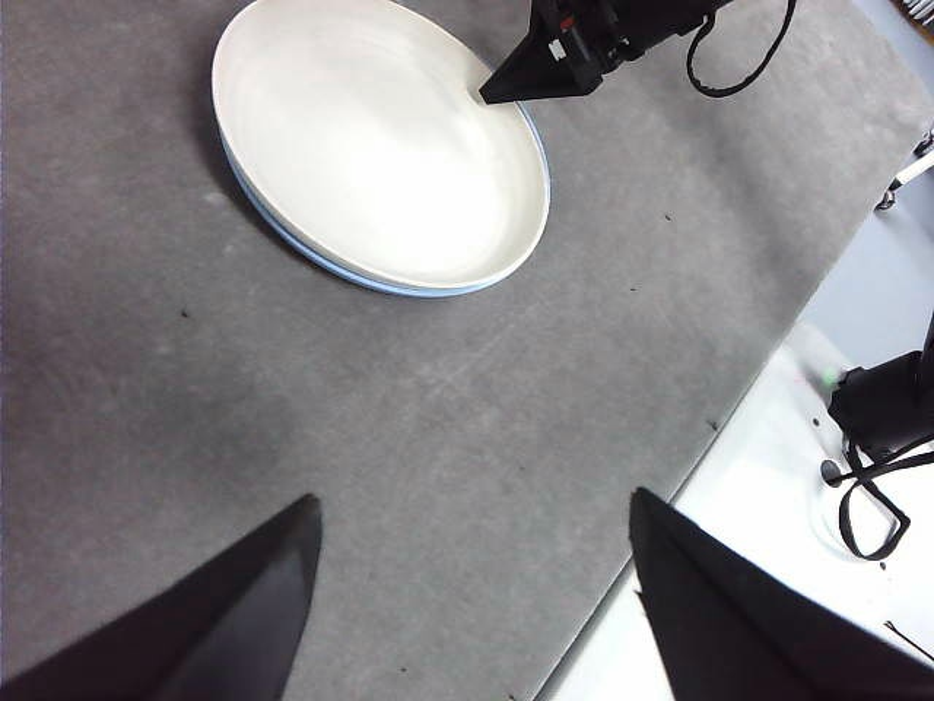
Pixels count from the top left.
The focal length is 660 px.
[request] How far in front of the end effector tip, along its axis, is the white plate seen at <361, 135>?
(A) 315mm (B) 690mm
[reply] A
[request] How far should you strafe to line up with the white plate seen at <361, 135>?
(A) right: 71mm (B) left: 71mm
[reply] B
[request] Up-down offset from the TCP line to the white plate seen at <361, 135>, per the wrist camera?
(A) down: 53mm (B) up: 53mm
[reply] B
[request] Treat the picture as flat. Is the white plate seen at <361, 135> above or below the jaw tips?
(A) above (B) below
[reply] A
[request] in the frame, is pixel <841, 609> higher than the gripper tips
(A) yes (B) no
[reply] B
